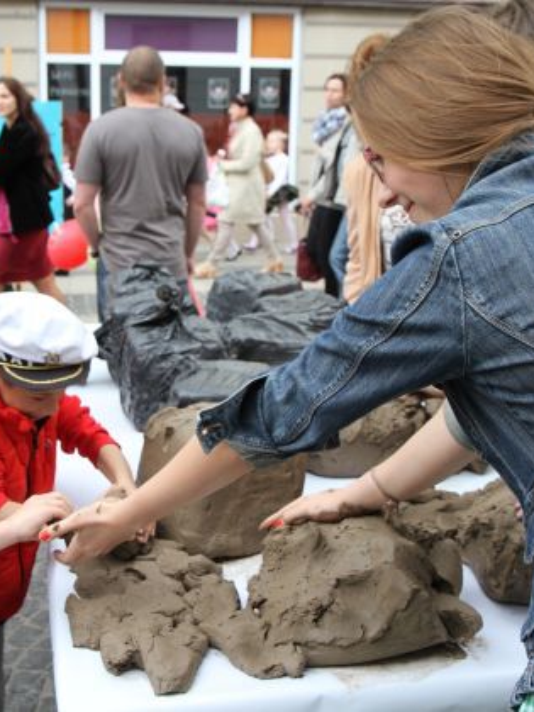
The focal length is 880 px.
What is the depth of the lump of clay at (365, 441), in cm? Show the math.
Edges: (317, 476), (434, 398)
True size: about 33.1 cm
Size in the image = sqrt((434 - 317)^2 + (476 - 398)^2) = 141 px
Depth = focal length * true size / size in the image = 880 * 33.1 / 141 = 206.6 cm
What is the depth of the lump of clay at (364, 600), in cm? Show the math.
Edges: (247, 603), (460, 580)
True size: about 34.7 cm
Size in the image = sqrt((460 - 247)^2 + (603 - 580)^2) = 214 px
Depth = focal length * true size / size in the image = 880 * 34.7 / 214 = 142.7 cm
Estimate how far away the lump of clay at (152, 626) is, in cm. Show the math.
Edges: (75, 568), (209, 647)
True size: about 26.3 cm
Size in the image = sqrt((209 - 75)^2 + (647 - 568)^2) = 156 px
Depth = focal length * true size / size in the image = 880 * 26.3 / 156 = 148.4 cm
